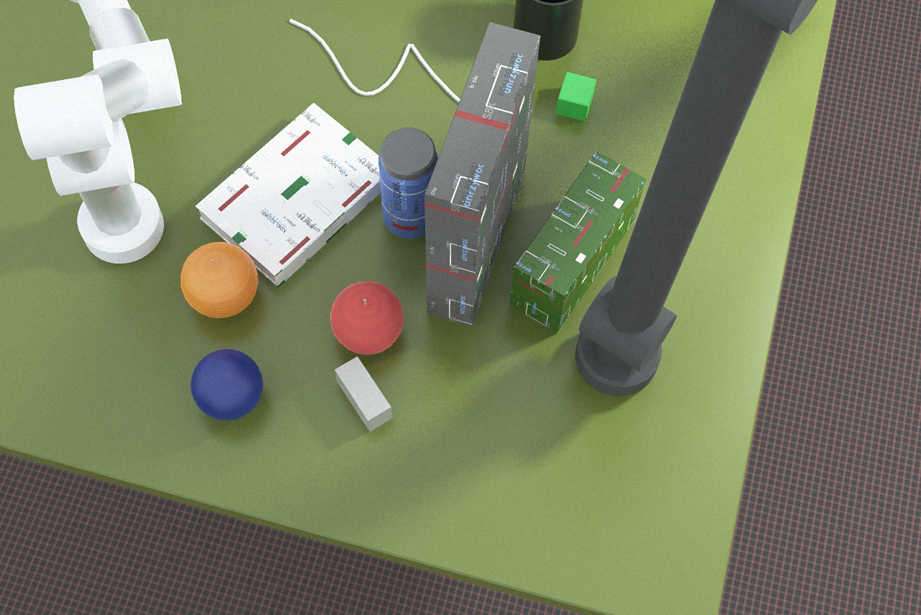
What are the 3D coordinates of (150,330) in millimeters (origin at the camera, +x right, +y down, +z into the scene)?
(-338, 25, 1434)

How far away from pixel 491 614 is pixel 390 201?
0.863 m

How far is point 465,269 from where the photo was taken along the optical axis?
1.319 metres

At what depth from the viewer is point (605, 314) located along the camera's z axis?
4.312 feet

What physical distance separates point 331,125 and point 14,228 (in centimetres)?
37.6

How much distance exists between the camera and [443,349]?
4.691 feet

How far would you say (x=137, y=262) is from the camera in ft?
4.817

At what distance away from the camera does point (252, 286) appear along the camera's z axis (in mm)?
1405

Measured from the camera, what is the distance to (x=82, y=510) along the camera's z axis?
6.868 feet

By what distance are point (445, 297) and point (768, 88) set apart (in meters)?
0.495

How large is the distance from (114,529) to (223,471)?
794 millimetres

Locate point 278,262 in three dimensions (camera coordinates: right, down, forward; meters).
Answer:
(-0.199, -0.049, 1.438)

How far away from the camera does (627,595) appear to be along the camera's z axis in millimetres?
1322

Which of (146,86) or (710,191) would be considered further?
(146,86)

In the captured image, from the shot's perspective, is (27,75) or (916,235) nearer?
(27,75)

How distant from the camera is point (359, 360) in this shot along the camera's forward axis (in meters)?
1.385

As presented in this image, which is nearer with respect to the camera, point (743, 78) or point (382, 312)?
point (743, 78)
